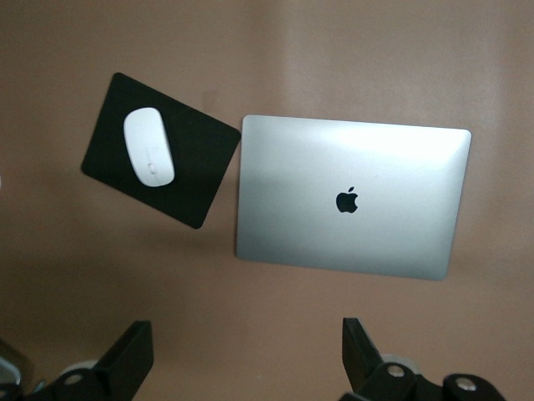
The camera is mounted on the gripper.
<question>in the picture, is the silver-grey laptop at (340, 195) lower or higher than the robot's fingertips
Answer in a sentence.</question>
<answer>In the picture, the silver-grey laptop at (340, 195) appears higher than the robot's fingertips.</answer>
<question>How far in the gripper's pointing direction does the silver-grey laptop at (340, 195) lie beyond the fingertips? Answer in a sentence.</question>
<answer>To be level with the silver-grey laptop at (340, 195), the gripper must still advance 29.1 centimetres.</answer>
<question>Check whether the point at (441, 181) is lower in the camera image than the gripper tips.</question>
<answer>No.</answer>
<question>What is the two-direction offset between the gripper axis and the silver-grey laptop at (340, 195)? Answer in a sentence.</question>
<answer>In the gripper frame, pointing the fingers straight at the silver-grey laptop at (340, 195) calls for a shift of 10.7 centimetres right and 4.8 centimetres up.</answer>
